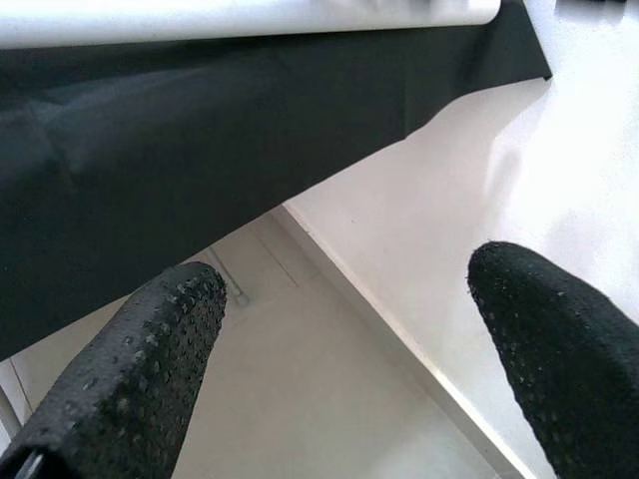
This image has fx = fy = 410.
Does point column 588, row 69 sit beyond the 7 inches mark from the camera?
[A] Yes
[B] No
A
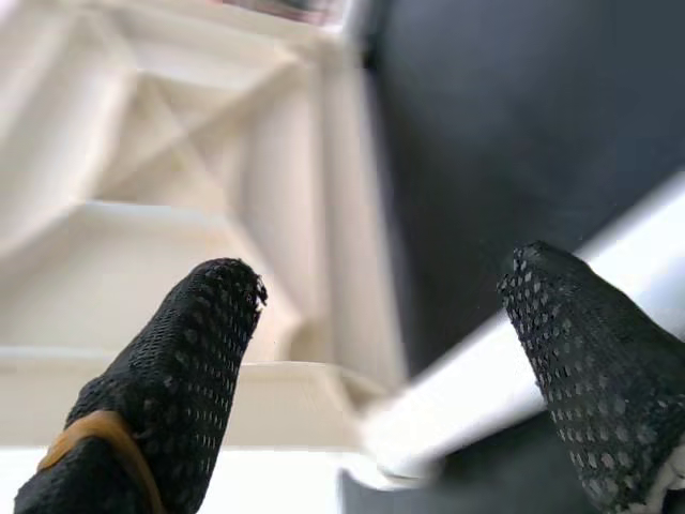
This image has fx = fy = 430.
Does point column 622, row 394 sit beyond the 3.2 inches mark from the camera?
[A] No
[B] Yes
A
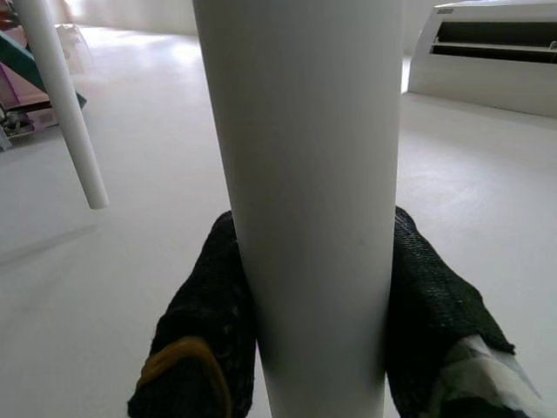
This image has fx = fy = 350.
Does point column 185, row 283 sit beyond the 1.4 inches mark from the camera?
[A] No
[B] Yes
B
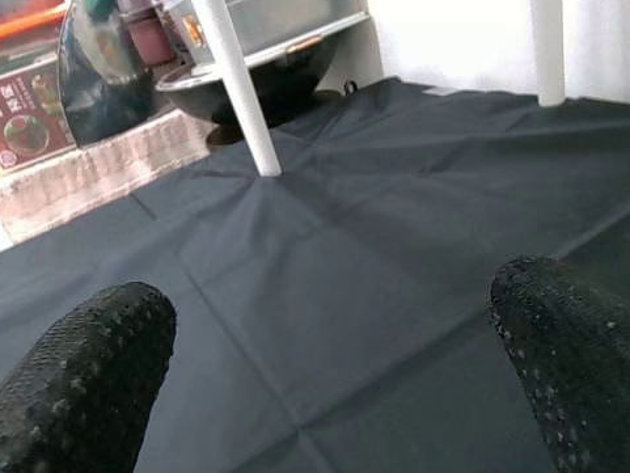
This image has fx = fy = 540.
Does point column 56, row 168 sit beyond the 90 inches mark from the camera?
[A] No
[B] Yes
A
